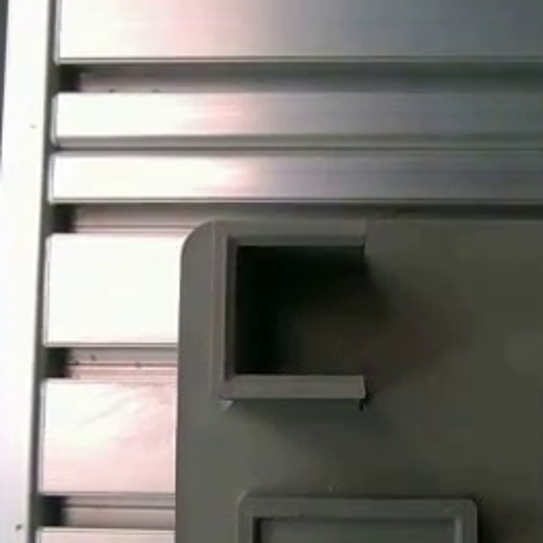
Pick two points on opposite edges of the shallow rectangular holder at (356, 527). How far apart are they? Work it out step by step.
Real size ≈ 5.7 cm
Edges: (238, 525), (475, 530)
Apparent size = √((475 - 238)² + (530 - 525)²) = 237 px
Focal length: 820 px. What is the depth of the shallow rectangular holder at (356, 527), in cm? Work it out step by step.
Distance from the camera = focal length × real size / apparent size = 820 × 5.7 / 237 = 19.7 cm
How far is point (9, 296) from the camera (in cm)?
22.4
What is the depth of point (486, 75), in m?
0.227
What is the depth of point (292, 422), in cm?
21.2
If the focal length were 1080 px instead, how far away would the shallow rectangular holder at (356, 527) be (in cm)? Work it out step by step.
Distance from the camera = focal length × real size / apparent size = 1080 × 5.7 / 237 = 26.0 cm
